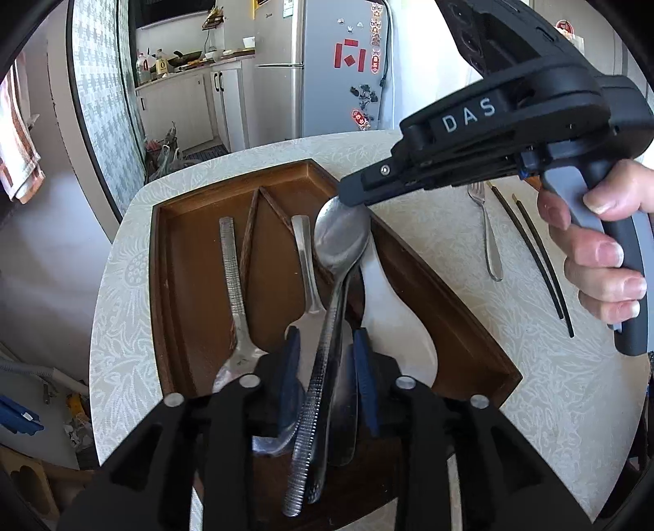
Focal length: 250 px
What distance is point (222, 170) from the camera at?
29.9cm.
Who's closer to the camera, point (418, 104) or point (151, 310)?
Point (151, 310).
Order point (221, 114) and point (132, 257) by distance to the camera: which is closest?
Point (132, 257).
